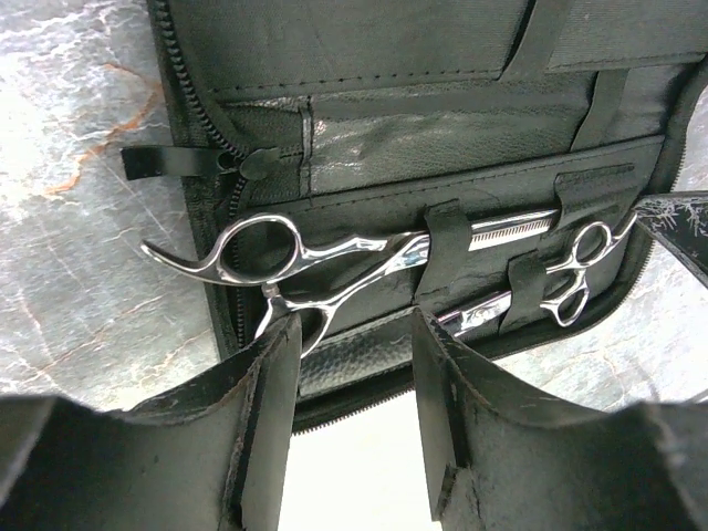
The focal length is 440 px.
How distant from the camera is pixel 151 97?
0.109 metres

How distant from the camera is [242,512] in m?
0.076

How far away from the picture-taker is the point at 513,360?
0.239 meters

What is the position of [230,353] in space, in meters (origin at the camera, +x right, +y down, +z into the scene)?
(-0.043, 0.029, 0.144)

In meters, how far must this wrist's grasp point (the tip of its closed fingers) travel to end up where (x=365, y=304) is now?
0.012

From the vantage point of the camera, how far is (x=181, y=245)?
0.129 m

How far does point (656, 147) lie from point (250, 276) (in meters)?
0.197

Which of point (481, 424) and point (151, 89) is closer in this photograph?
point (481, 424)

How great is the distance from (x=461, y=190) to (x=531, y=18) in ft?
0.187

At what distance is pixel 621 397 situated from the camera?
13.20 inches

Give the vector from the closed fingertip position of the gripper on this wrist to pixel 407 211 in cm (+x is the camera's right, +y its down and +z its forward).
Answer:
(1.8, -3.8, 0.1)

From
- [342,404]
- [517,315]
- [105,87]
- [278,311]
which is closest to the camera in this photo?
[105,87]

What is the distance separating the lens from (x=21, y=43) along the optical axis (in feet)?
0.309

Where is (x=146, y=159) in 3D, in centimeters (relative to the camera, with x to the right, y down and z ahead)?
(-5.4, -2.7, 10.8)

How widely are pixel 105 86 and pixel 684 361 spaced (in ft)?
1.453

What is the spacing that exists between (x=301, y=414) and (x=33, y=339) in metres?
0.092

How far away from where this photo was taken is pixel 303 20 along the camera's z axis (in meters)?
0.102

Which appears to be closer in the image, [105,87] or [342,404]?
[105,87]

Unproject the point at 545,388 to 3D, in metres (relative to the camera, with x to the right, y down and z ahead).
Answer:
(0.117, 0.077, 0.272)

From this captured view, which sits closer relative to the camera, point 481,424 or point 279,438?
point 481,424

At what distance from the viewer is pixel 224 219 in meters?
0.124

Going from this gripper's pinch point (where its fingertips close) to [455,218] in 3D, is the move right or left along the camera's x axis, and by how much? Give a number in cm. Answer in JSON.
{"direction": "right", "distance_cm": 3.6}

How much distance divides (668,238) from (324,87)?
184 millimetres

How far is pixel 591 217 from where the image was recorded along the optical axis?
0.643ft

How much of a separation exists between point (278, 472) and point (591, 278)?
0.188 meters

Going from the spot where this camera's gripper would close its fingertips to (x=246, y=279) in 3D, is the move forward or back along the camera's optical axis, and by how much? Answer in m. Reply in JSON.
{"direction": "back", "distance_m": 0.025}

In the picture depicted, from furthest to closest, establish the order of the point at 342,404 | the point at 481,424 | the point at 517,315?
the point at 517,315
the point at 342,404
the point at 481,424
